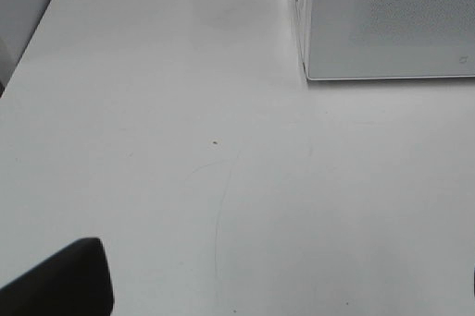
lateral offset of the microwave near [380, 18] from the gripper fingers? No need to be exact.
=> Right 10cm.
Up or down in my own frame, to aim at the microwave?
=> Up.
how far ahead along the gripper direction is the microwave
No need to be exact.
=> 40cm.
